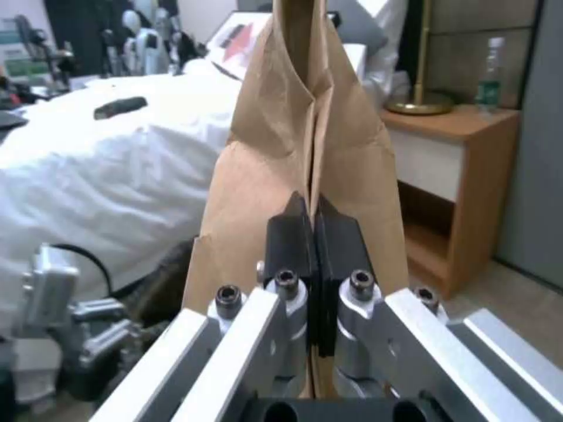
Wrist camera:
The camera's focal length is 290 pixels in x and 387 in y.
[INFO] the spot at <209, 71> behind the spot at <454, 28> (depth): 32 centimetres
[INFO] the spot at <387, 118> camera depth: 98 centimetres
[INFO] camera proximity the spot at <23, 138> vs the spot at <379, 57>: The spot at <23, 138>
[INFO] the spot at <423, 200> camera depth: 131 centimetres
